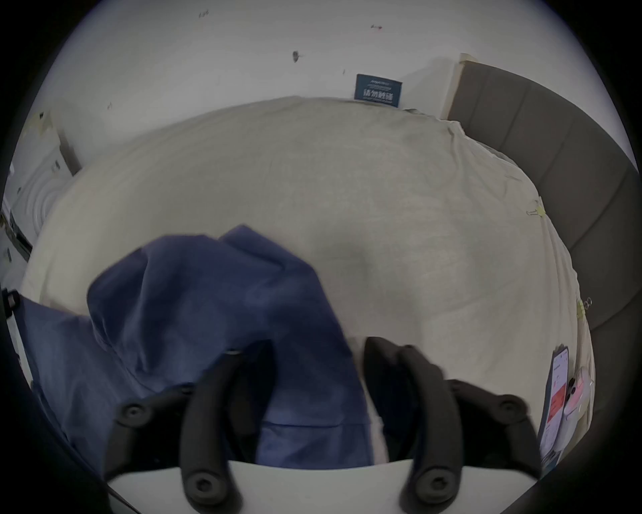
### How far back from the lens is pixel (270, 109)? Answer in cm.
approximately 41.2 cm

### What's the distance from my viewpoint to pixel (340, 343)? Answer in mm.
approximately 118 mm

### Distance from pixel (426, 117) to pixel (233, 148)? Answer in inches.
approximately 24.0 in

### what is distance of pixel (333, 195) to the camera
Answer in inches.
approximately 7.3 in

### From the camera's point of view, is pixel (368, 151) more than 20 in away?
nope

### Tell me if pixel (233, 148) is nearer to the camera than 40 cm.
yep

